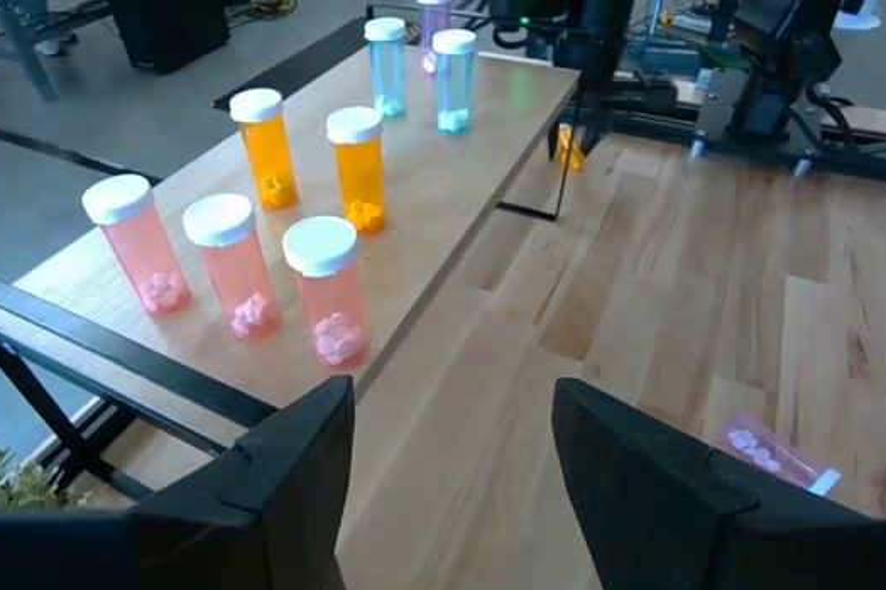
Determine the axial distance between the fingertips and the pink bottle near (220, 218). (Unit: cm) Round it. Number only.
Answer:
11
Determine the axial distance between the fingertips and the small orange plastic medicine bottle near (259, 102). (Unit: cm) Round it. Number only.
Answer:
20
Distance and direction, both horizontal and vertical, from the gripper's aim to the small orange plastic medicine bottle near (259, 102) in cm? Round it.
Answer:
left 9, up 6
